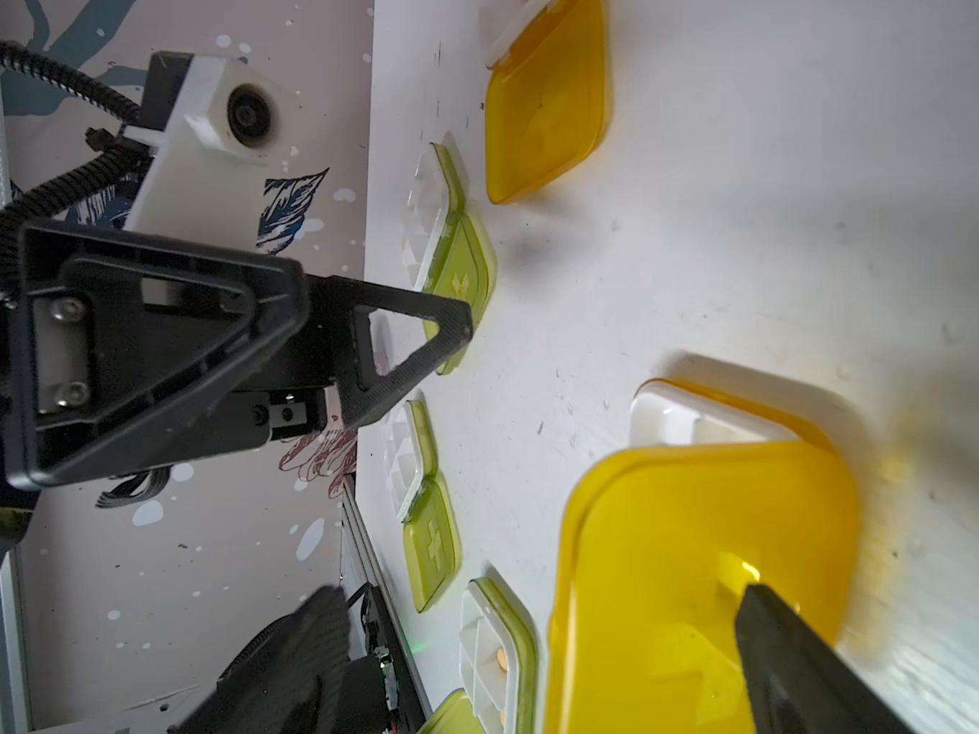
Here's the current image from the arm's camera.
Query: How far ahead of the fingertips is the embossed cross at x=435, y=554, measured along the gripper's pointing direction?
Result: 210 mm
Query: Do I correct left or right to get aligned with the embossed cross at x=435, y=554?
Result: left
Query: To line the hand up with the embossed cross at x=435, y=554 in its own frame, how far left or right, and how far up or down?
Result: left 87 mm, then down 231 mm
